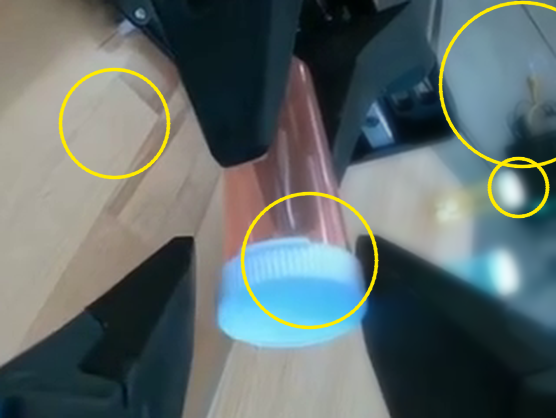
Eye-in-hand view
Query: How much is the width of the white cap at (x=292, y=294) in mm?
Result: 26 mm
